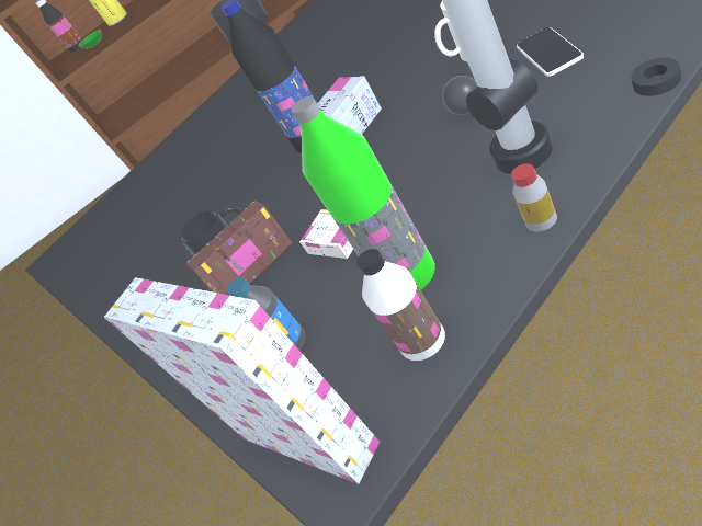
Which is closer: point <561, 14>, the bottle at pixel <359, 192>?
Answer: Point <561, 14> and the bottle at pixel <359, 192> differ in depth, and the closer of them is the bottle at pixel <359, 192>.
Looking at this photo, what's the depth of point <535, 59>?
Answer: Seen from the camera, point <535, 59> lies at a depth of 45.1 inches.
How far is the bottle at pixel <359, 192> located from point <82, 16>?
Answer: The Euclidean distance from the bottle at pixel <359, 192> to point <82, 16> measures 71.9 inches.
